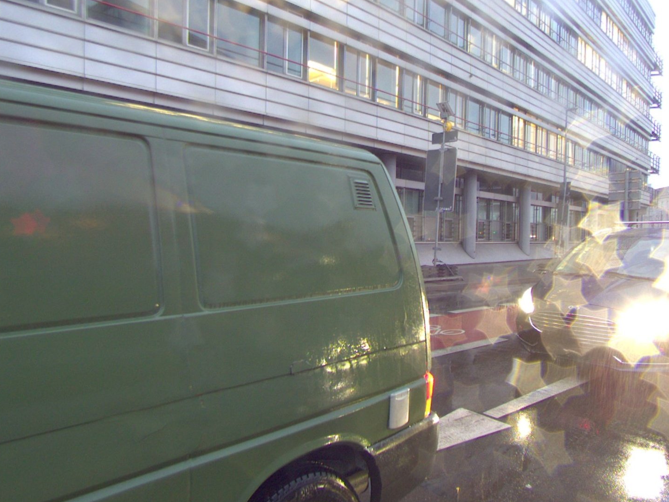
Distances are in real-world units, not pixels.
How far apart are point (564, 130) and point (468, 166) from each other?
33.3ft

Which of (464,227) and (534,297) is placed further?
(464,227)

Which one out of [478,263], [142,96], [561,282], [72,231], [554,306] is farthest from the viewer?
[478,263]

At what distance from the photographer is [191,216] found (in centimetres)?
130

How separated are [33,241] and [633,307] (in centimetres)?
522

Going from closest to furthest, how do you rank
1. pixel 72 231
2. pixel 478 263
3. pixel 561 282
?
pixel 72 231 → pixel 561 282 → pixel 478 263

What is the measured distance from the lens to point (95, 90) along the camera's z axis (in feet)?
4.48

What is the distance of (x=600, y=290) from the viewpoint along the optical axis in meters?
5.04

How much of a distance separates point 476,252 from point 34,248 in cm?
2149

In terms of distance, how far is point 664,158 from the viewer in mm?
46620

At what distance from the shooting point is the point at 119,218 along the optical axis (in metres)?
1.21

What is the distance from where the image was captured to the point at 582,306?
4.99m

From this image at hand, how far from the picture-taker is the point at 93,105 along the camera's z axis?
1278 millimetres

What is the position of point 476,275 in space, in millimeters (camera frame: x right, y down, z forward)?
(5253, 850, 17094)

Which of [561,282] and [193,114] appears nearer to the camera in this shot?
[193,114]

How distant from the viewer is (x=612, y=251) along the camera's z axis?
790cm

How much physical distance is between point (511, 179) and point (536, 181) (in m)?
1.83

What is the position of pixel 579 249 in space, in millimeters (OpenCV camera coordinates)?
(3462, -20, 6490)

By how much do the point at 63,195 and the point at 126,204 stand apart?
0.15 m

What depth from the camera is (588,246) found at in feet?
23.5

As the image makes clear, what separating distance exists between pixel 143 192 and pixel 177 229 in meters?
0.22

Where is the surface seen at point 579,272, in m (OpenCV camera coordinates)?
(3.02, 0.25, 5.68)
